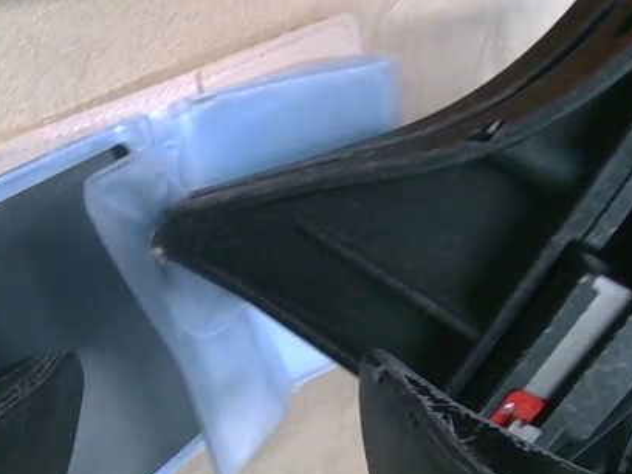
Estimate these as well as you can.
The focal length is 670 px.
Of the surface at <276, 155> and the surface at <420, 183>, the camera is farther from the surface at <276, 155>.
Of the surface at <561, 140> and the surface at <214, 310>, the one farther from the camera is the surface at <214, 310>.
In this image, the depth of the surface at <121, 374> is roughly 6.6 in.
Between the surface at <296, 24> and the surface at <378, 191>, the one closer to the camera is the surface at <378, 191>.
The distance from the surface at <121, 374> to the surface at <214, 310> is 1.2 in.
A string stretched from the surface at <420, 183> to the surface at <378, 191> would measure 0.4 in.
